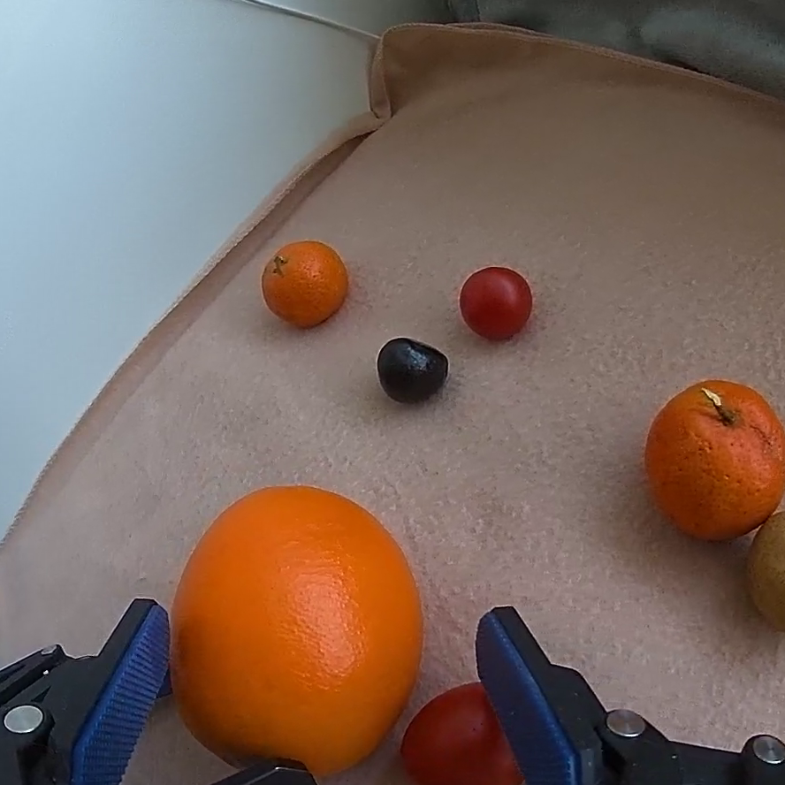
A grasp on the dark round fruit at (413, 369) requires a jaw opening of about 2 centimetres.
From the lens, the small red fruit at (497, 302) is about 17 centimetres away.
